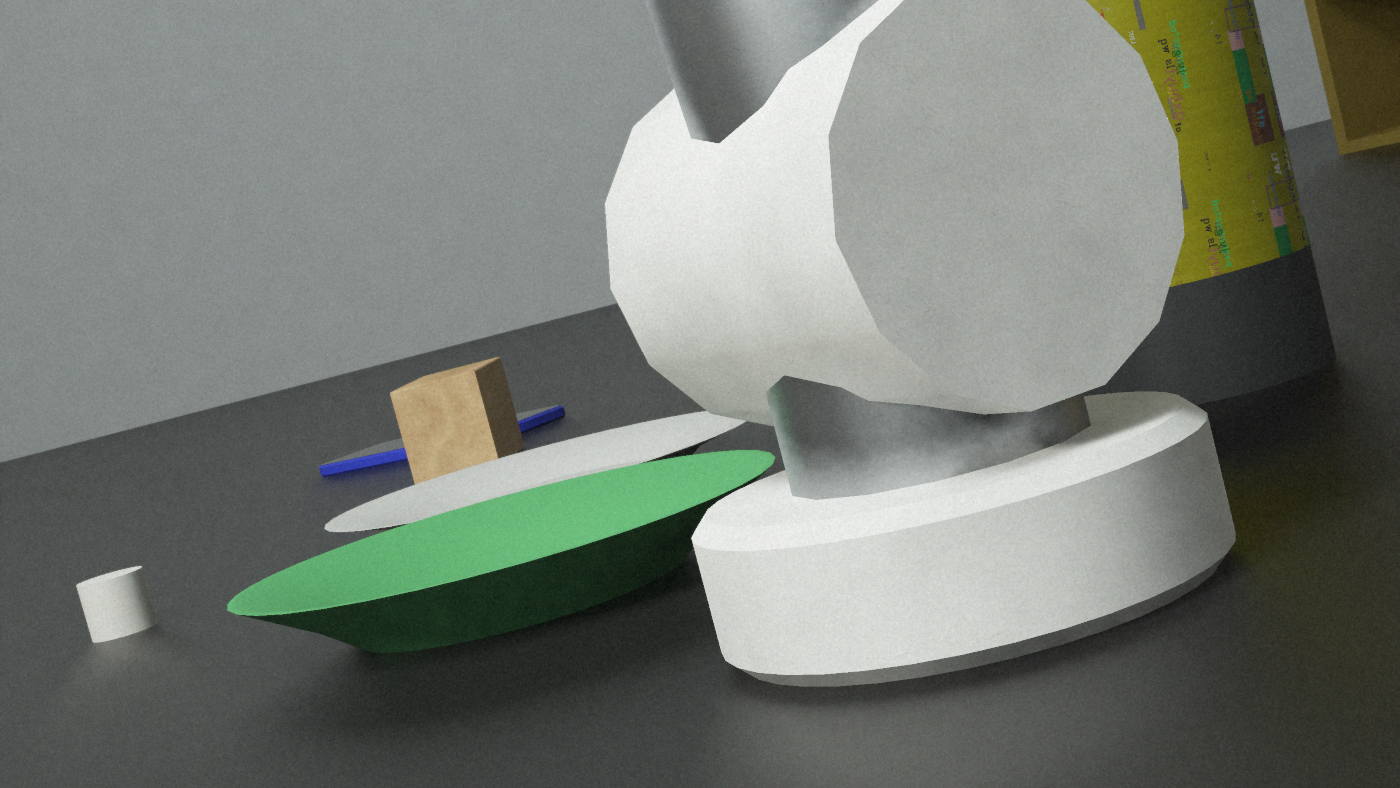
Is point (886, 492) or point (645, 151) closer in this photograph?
point (886, 492)

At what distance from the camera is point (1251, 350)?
0.649 metres

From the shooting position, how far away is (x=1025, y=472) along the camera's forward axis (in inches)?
15.52

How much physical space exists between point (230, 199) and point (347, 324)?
29.6 centimetres

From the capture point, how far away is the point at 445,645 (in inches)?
22.46

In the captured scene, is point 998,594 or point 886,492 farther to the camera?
point 886,492

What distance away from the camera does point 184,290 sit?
3458 mm

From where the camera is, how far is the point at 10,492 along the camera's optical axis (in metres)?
2.251

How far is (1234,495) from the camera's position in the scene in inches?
19.46

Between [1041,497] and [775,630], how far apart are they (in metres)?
0.063

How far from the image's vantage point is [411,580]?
26.03 inches

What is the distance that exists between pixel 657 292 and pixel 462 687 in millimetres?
126

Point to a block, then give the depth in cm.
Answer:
(457, 419), 104.1 cm

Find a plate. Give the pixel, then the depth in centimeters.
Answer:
[501, 545], 67.9 centimeters

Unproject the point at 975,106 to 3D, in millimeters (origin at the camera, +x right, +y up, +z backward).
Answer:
(55, 57, -395)

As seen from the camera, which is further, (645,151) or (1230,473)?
(1230,473)

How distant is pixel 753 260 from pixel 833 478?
5.2 cm

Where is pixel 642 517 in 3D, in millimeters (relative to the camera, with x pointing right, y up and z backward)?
(-19, -41, -662)

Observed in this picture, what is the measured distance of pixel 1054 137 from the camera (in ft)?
1.326
